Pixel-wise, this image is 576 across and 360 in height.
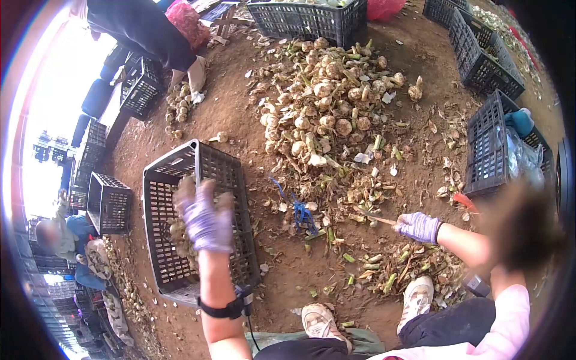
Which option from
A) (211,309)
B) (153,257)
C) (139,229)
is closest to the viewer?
(211,309)

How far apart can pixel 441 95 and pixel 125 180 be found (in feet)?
5.908

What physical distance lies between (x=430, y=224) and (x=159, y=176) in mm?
812

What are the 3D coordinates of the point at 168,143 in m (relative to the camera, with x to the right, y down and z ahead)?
(-0.633, -0.214, 0.792)

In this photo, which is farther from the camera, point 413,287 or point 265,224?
point 265,224

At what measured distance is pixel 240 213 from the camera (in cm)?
57.4

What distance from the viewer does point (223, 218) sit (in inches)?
11.66

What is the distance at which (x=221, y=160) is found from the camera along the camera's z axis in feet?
1.720

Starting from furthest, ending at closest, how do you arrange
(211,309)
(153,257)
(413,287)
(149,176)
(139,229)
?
(139,229), (149,176), (153,257), (413,287), (211,309)

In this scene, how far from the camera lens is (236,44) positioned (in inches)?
29.98

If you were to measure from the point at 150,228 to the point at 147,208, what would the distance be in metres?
0.069

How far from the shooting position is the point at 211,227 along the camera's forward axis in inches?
10.98

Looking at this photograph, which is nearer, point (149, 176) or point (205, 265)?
point (205, 265)

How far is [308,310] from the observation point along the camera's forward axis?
1.517 ft

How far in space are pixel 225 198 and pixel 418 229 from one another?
0.407 m

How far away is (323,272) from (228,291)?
32.3cm

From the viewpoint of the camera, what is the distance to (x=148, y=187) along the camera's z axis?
19.37 inches

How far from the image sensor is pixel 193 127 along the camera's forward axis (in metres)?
0.748

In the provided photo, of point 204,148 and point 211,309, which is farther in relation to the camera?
point 204,148

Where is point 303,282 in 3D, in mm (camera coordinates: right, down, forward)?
(42, 306, 516)

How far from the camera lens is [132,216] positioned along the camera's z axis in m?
0.823

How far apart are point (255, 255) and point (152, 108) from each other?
3.747ft

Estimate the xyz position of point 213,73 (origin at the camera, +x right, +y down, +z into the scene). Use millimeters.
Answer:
(-399, -574, 765)
